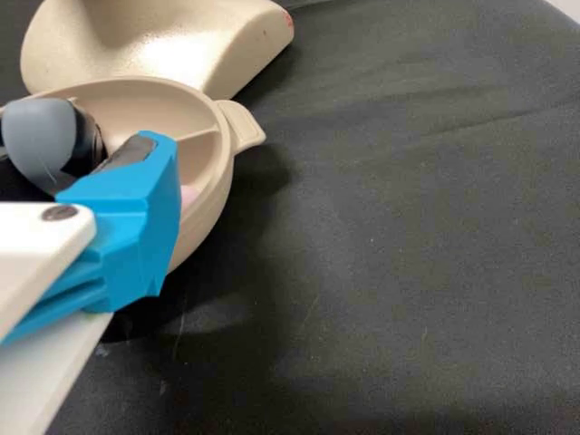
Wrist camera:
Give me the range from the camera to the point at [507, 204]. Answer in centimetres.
22.5 cm.
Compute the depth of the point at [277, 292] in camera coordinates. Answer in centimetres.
20.2 cm.
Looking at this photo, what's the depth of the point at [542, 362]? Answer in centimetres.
16.6 cm.
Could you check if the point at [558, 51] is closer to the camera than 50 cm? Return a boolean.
True
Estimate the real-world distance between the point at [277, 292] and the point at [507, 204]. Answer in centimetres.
14.0 cm.
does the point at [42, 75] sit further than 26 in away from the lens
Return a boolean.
False
